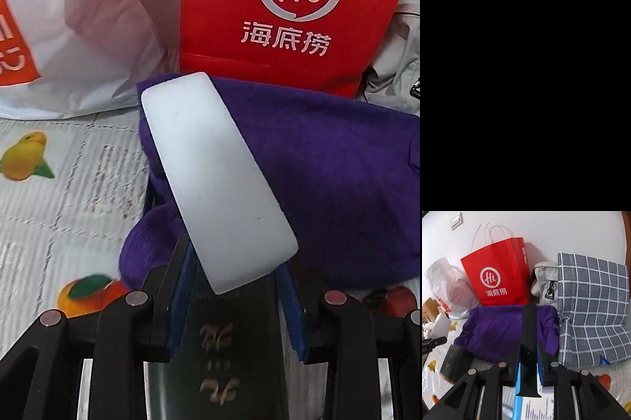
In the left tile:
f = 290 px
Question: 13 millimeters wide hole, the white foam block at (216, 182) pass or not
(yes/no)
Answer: No.

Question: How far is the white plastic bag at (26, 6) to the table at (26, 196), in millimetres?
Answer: 174

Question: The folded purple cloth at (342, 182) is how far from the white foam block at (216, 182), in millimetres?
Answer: 233

